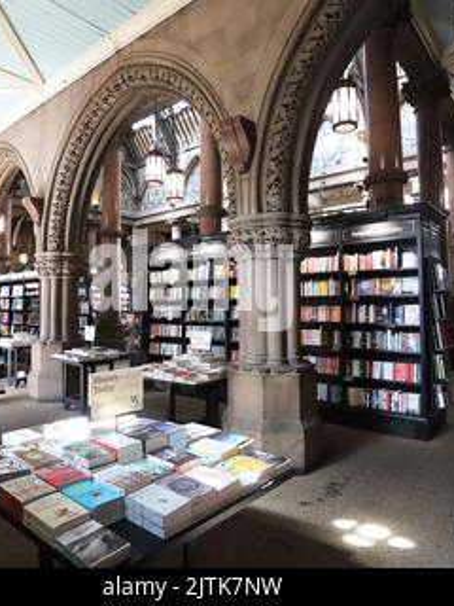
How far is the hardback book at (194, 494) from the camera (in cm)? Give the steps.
Edge pixels: (174, 473), (212, 510)
Actual span ≈ 19.3 cm
Apparent span = √((212 - 174)² + (510 - 473)²) = 53 px
Focal length ≈ 400 px
Distance from the camera = focal length · actual span / apparent span = 400 · 19.3 / 53 = 145.7 cm
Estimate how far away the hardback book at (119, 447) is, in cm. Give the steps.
Edge pixels: (93, 439), (143, 453)
Actual span ≈ 23.5 cm
Apparent span = √((143 - 93)² + (453 - 439)²) = 52 px
Distance from the camera = focal length · actual span / apparent span = 400 · 23.5 / 52 = 180.8 cm
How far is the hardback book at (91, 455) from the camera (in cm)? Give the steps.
Edge pixels: (68, 444), (112, 463)
Actual span ≈ 21.0 cm
Apparent span = √((112 - 68)² + (463 - 444)²) = 48 px
Distance from the camera = focal length · actual span / apparent span = 400 · 21.0 / 48 = 175.0 cm
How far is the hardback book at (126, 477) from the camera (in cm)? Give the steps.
Edge pixels: (93, 476), (153, 477)
Actual span ≈ 23.4 cm
Apparent span = √((153 - 93)² + (477 - 476)²) = 60 px
Distance from the camera = focal length · actual span / apparent span = 400 · 23.4 / 60 = 156.0 cm
